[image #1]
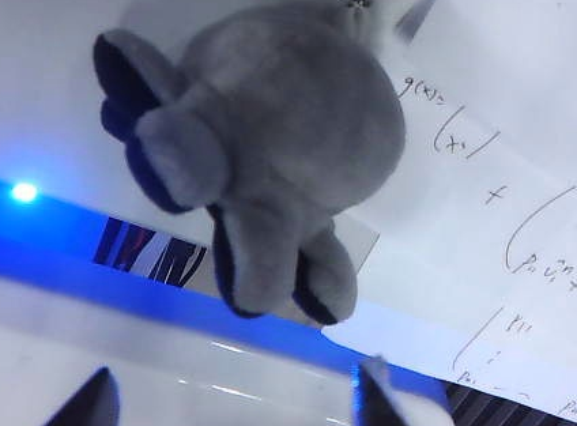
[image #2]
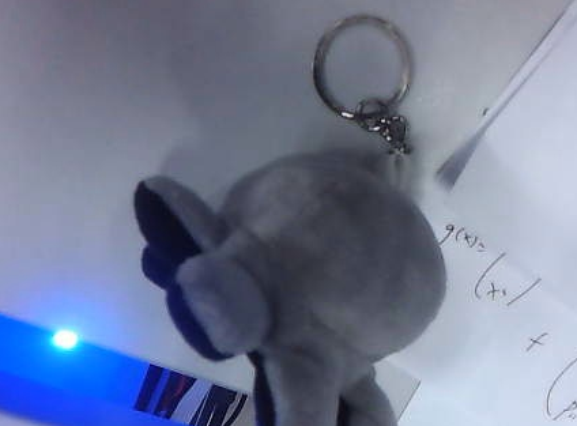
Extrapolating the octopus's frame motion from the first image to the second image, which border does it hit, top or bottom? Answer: bottom
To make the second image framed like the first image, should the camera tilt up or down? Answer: down
